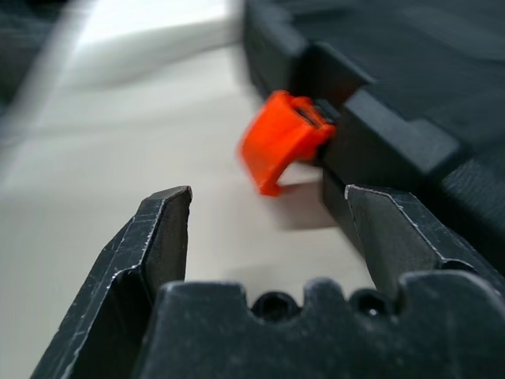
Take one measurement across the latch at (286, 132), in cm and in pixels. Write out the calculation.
True span ≈ 3.6 cm
Edge pixels: (248, 171), (313, 105)
Span in pixels = √((313 - 248)² + (171 - 105)²) = 93 px
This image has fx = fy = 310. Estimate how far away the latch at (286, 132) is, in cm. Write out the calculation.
Distance = focal length × true span / span in pixels = 310 × 3.6 / 93 = 12.0 cm
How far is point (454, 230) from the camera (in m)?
0.072
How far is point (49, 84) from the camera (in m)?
0.222
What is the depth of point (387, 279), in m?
0.078
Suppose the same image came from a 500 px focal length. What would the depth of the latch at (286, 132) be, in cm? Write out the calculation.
Distance = focal length × true span / span in pixels = 500 × 3.6 / 93 = 19.4 cm
